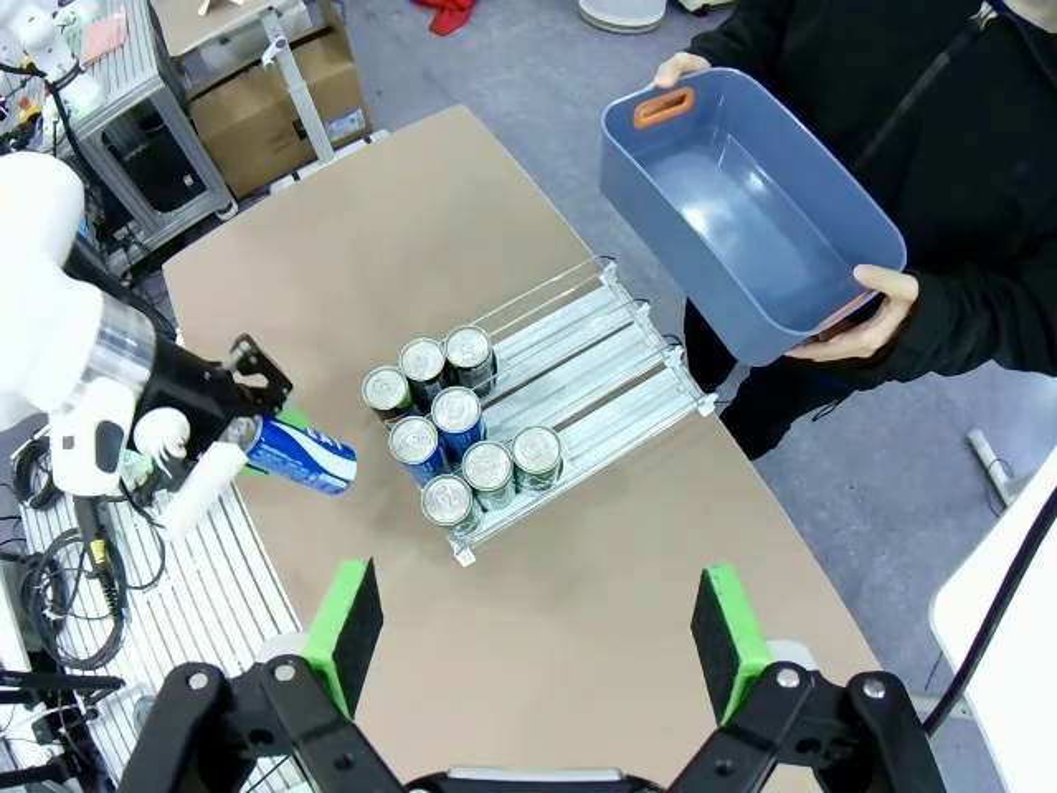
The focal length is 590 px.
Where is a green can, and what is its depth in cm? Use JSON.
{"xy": [537, 445], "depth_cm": 60.1}
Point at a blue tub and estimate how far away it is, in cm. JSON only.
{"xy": [744, 205], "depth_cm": 58.6}
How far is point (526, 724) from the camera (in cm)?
63.5
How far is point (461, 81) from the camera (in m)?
2.109
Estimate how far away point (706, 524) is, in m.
0.707
